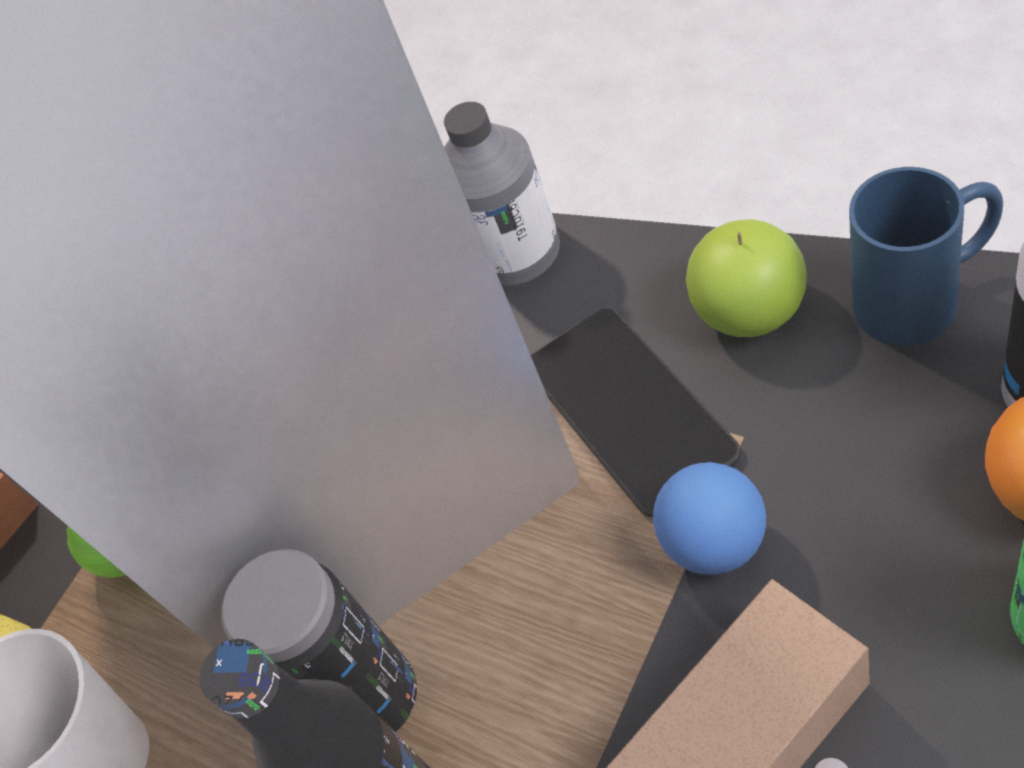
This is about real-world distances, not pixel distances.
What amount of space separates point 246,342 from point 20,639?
0.952 ft

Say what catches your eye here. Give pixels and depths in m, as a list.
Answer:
- ball (709, 518): 0.707 m
- mug (914, 276): 0.750 m

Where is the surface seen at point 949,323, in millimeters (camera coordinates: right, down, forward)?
(286, -40, 807)

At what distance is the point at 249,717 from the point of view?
1.783 feet

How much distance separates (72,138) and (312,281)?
139 mm

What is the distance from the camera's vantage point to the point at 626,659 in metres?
0.74

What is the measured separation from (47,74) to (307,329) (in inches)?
7.26

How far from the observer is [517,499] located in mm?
785

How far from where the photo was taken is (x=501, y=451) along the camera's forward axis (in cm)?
74.0

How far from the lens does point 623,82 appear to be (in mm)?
1920

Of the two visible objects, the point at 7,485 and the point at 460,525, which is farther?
the point at 7,485

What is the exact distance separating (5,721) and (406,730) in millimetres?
245

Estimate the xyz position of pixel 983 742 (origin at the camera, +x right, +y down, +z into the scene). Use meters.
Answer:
(0.253, 0.193, 0.664)

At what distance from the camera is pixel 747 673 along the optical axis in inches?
25.99

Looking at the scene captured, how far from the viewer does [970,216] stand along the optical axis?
162.2cm

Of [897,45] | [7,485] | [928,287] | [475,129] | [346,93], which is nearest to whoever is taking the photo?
[346,93]

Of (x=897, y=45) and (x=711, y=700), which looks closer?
(x=711, y=700)

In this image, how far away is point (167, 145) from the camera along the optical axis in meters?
0.48
